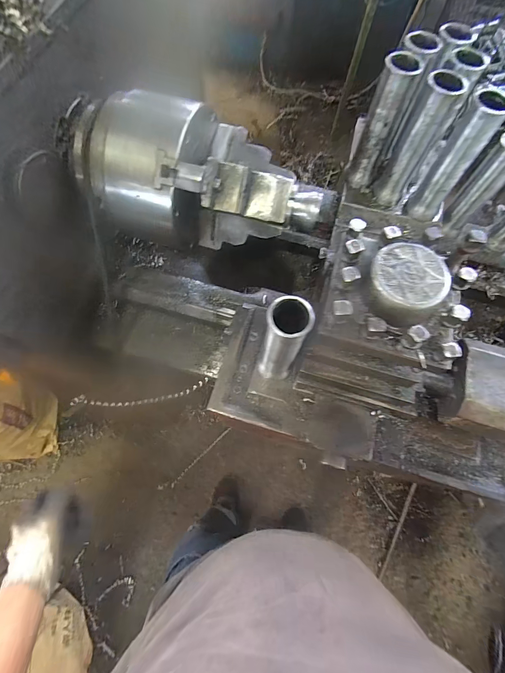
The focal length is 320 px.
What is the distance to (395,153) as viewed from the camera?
1.683ft

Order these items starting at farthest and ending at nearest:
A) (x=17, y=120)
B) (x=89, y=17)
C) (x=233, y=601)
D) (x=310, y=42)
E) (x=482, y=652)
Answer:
1. (x=310, y=42)
2. (x=482, y=652)
3. (x=89, y=17)
4. (x=17, y=120)
5. (x=233, y=601)

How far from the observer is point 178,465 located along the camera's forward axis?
4.256ft

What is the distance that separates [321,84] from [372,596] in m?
2.517

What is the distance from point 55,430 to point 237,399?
1.090m

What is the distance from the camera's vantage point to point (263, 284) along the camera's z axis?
0.763 metres

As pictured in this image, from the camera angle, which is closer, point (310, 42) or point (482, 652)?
point (482, 652)

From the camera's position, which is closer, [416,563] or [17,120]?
[17,120]

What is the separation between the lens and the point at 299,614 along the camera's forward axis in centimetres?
26.3

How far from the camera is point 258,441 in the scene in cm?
130.5

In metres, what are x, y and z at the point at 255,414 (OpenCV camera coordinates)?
(0.005, 0.124, 0.511)

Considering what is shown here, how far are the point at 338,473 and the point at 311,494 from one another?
0.133m

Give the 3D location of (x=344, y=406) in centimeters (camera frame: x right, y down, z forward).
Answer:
(14.1, 10.7, 49.3)

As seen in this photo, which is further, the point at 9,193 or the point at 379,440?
the point at 379,440

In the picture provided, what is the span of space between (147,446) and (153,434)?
2.11 inches

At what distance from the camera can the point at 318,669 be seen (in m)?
0.217

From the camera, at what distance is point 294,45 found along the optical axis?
192.3 cm

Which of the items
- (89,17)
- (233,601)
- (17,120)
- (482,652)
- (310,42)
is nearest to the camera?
(233,601)

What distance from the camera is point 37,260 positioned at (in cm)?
48.7

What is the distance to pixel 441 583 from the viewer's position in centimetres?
116.1

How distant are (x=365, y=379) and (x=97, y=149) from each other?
0.474 metres

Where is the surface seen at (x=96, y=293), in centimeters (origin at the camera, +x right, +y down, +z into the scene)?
(-31.2, -8.6, 64.6)

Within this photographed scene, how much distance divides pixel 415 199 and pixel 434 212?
41mm
